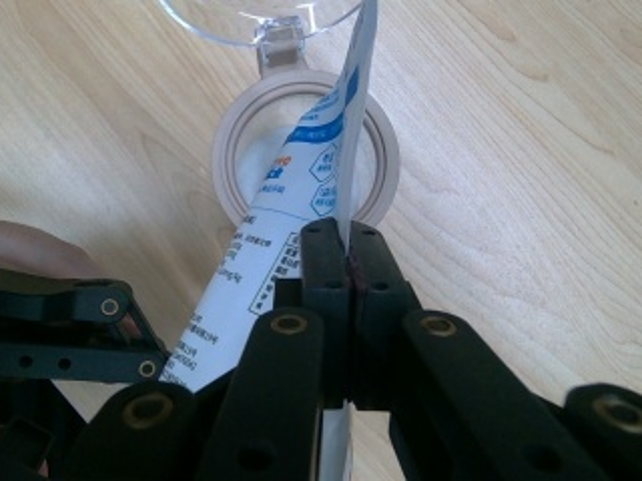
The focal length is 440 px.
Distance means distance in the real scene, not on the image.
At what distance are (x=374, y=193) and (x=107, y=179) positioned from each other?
0.572ft

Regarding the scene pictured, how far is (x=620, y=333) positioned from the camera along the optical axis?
288 mm

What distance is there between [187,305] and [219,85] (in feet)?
0.458

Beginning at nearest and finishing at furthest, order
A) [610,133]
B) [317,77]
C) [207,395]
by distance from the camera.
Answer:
[207,395], [317,77], [610,133]

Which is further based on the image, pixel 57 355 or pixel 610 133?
pixel 610 133

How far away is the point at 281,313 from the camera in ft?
0.251

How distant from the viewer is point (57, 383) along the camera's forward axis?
0.260 m

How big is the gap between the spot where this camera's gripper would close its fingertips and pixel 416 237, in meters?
0.175

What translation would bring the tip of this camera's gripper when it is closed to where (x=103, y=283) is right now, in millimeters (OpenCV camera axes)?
(-65, 6, 8)

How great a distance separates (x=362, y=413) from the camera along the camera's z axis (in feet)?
0.893

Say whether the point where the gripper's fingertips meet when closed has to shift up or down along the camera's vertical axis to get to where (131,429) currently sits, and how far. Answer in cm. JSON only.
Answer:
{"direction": "down", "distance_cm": 1.7}

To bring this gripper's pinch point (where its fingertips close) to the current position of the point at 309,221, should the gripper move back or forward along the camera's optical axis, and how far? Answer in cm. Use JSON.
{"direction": "forward", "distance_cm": 2.1}

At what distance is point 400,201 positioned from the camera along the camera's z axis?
278 mm

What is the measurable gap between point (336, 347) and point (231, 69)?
0.236 m

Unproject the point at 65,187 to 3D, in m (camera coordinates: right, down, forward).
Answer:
(-0.158, -0.033, 0.261)

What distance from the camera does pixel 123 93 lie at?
0.872ft

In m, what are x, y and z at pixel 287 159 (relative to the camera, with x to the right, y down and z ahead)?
(-0.012, -0.028, 0.152)

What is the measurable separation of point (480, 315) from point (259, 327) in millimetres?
238

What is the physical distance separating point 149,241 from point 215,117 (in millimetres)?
88

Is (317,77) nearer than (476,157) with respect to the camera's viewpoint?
Yes

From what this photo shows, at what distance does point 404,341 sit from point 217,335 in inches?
2.96

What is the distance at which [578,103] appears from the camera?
0.290 metres

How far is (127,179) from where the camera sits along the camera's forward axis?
0.868ft

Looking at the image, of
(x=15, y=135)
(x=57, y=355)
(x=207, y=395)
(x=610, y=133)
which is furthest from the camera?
(x=610, y=133)

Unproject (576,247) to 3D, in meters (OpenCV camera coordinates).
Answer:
(0.164, 0.005, 0.287)

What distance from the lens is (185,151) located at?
268 mm

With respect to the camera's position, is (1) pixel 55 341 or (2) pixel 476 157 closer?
(1) pixel 55 341
